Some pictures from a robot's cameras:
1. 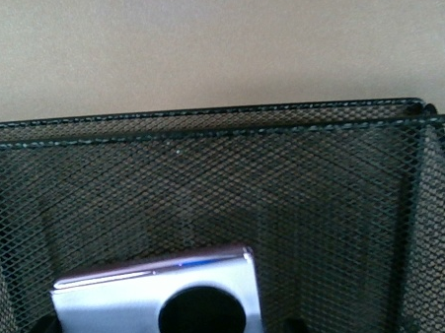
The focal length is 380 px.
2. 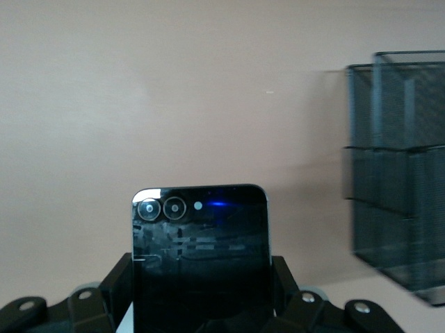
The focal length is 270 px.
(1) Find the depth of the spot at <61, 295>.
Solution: Its depth is about 0.399 metres.
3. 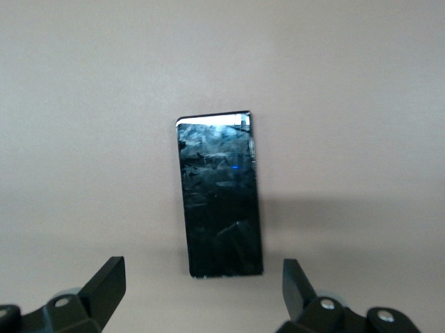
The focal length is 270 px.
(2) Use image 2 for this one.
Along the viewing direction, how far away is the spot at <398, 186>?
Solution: The spot at <398, 186> sits about 0.354 metres away.
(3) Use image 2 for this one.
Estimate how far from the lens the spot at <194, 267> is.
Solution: 0.140 metres or so.
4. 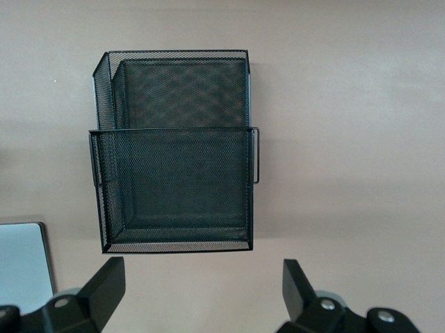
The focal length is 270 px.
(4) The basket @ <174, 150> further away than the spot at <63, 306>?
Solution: yes
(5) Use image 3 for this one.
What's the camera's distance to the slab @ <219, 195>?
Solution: Close to 0.252 metres.
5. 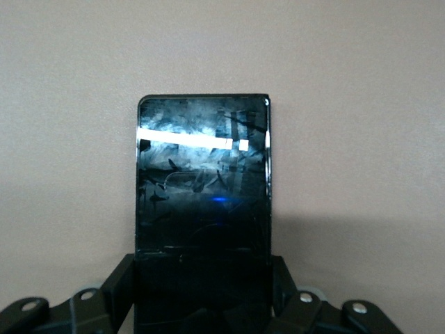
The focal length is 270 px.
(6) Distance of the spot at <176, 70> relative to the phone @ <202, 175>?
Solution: Somewhere around 0.064 metres.
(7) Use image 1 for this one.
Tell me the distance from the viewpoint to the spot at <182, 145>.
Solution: 0.206 metres or so.
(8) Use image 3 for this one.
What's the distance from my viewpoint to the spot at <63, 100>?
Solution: The depth is 0.262 metres.
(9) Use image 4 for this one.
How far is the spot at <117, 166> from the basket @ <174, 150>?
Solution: 0.114 metres
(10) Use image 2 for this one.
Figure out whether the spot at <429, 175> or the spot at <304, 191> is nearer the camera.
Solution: Should be the spot at <429, 175>.
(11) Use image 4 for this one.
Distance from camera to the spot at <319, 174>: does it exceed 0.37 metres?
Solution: yes
